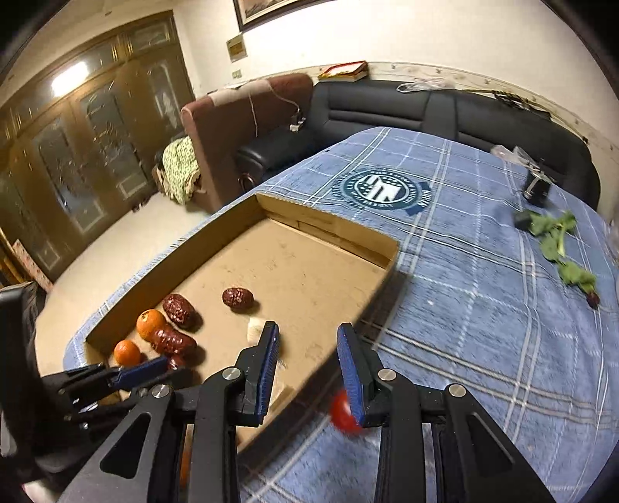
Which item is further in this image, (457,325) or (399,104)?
(399,104)

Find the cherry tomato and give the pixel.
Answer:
(342, 415)

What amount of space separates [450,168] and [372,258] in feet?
1.007

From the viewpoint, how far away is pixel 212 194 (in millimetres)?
1507

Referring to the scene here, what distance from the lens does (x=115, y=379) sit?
4.86 inches

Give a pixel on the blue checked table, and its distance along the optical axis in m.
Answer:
(484, 309), 0.176 m

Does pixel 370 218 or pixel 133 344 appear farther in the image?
pixel 370 218

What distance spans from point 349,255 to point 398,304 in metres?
0.076

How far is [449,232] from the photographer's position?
0.254 metres

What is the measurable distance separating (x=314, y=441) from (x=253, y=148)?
1.443 metres

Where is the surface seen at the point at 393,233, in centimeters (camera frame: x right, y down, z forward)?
(10.3, -3.9, 26.5)

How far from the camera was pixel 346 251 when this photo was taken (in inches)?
10.07

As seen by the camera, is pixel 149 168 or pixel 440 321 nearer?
pixel 440 321

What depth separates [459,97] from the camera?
77.3cm

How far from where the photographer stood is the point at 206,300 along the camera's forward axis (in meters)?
0.235

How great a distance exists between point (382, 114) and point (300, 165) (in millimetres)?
1034

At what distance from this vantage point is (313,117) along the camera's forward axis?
4.476 ft

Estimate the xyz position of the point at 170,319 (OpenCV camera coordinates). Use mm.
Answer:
(-146, 57, 222)

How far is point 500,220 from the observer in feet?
0.828
